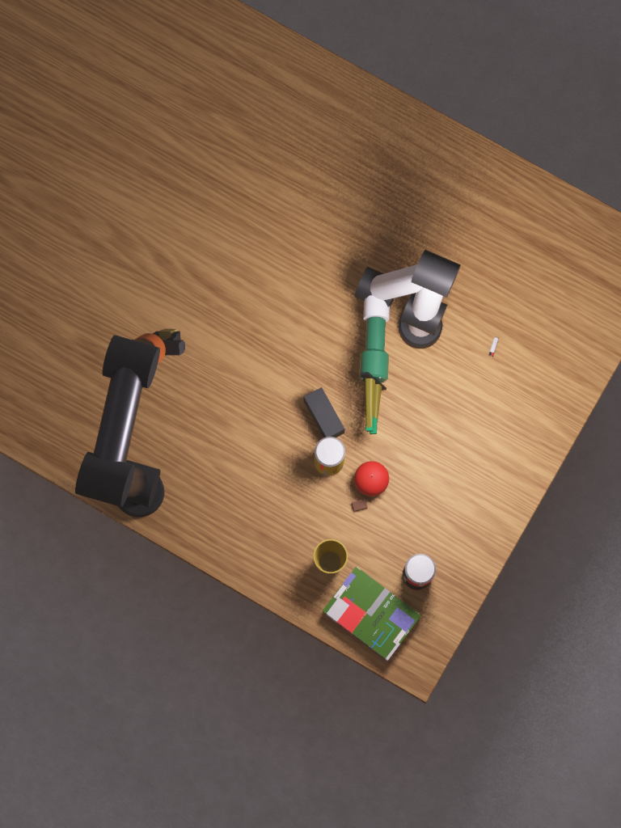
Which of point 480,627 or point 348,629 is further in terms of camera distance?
point 480,627

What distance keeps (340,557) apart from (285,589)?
0.140 meters

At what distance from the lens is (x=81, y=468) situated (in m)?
3.574

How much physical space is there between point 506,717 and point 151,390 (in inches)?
50.80

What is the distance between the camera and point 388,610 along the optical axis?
408.3 cm

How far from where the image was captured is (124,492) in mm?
3595

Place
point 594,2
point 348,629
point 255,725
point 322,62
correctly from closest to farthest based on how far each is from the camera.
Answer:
point 348,629 < point 322,62 < point 255,725 < point 594,2

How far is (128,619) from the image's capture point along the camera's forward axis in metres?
4.790

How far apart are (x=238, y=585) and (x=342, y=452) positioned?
0.375 m

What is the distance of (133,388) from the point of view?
365.2cm

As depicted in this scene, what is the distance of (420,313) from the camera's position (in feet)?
13.263

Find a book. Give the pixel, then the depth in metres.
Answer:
(371, 613), 4.081 metres

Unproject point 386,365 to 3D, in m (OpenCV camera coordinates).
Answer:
(0.165, -0.105, 4.118)

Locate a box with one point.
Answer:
[323,414]

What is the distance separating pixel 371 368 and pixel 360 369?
33 millimetres

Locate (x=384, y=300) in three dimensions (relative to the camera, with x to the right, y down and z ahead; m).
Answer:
(0.163, -0.250, 4.148)

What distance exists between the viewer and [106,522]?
15.878ft

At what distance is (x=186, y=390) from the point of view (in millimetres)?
4213

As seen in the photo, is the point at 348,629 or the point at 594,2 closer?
the point at 348,629
